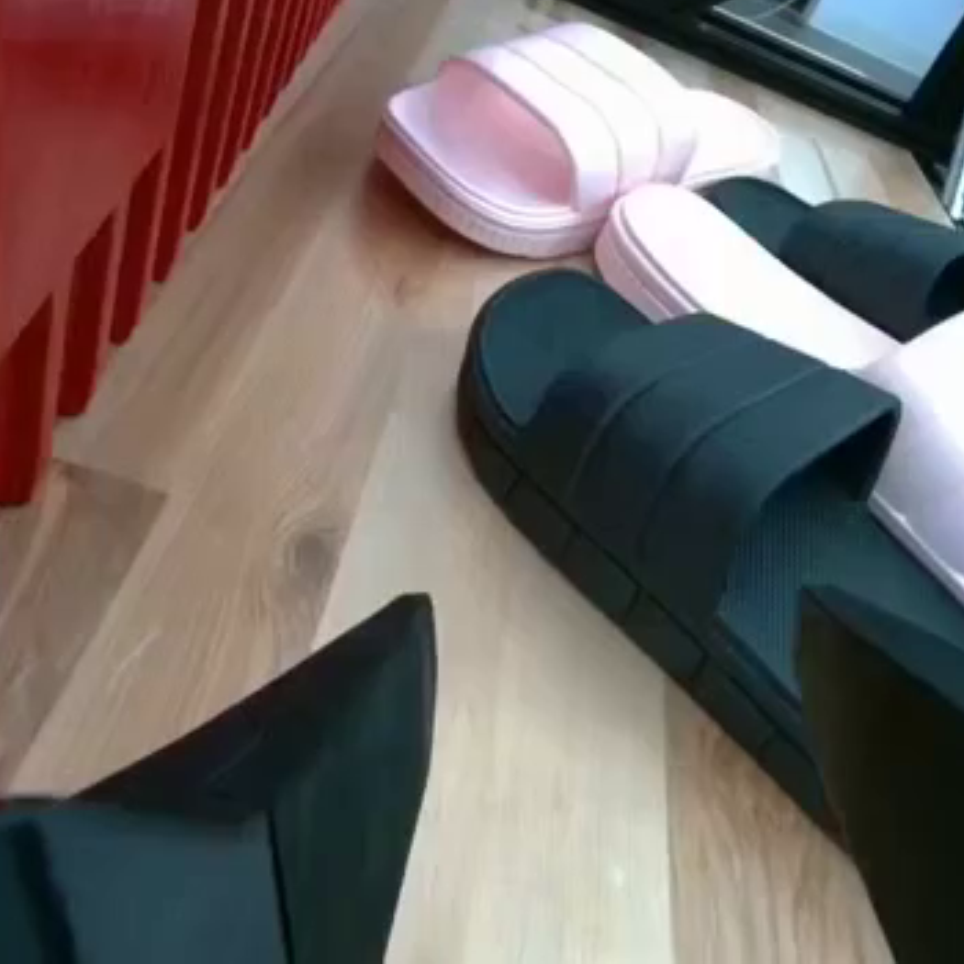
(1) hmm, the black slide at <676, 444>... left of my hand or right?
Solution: Right
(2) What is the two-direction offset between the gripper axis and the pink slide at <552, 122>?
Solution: 0.008 m to the left, 0.066 m up
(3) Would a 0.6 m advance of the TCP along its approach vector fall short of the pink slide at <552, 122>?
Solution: Nope
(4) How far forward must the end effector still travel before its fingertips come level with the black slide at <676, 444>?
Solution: 0.112 m
